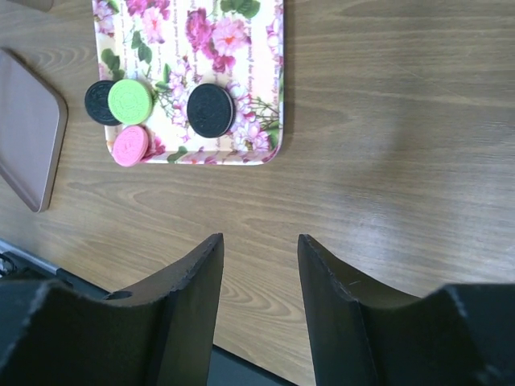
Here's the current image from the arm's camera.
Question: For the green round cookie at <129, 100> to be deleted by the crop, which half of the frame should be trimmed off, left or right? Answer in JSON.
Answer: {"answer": "left"}

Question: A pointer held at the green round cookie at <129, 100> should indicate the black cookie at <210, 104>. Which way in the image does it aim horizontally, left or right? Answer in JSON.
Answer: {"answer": "right"}

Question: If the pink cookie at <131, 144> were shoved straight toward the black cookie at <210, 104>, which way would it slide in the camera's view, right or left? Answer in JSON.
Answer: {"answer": "right"}

